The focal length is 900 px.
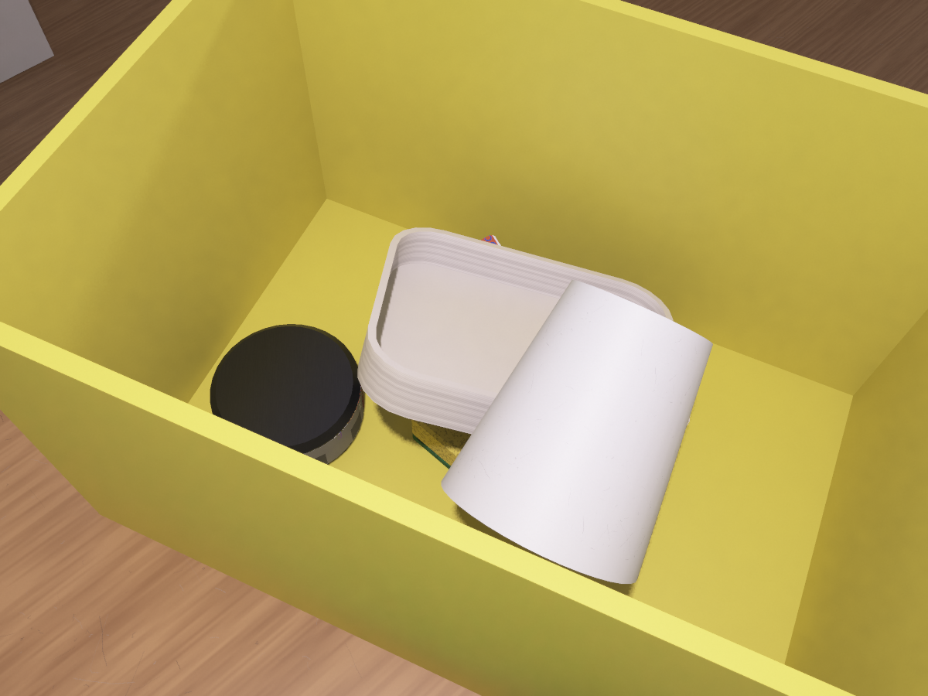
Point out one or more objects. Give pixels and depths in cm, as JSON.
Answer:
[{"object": "can", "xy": [291, 390], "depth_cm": 50.7}]

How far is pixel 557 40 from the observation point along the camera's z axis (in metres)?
0.43

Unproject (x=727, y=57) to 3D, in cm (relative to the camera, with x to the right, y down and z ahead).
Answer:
(11.6, -12.7, 39.6)

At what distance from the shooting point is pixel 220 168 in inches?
18.71

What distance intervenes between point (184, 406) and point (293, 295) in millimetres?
288

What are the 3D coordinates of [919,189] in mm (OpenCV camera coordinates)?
(207, -72, 410)

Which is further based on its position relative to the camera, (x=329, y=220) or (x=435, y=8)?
(x=329, y=220)

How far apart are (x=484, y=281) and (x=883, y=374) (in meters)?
0.23

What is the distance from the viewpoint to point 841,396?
0.55 meters

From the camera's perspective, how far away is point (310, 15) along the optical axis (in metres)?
0.48

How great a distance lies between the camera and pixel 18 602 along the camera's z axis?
1.582ft

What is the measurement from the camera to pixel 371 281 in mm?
588

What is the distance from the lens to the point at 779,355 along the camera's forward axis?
21.68 inches

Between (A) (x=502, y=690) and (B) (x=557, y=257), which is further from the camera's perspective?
(B) (x=557, y=257)

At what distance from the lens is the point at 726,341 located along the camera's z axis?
562mm

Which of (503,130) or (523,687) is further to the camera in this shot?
(503,130)

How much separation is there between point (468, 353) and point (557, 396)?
0.11 metres

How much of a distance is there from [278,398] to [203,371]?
0.07 m
